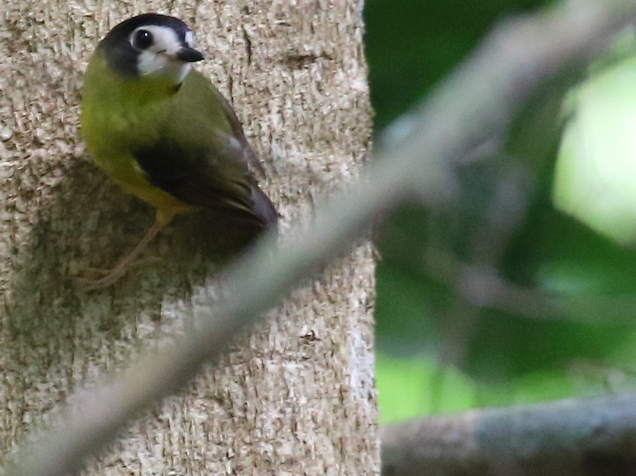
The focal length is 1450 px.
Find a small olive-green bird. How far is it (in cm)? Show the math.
Location: (166, 130)
Edges: (114, 28), (259, 228)
Apparent span = √((259 − 114)² + (228 − 28)²) = 247 px
Physical span ≈ 8.4 cm
Distance = focal length × physical span / apparent span = 1450 × 8.4 / 247 = 49.3 cm
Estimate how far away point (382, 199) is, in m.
0.259
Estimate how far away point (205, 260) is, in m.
0.497
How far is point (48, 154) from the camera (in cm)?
49.8
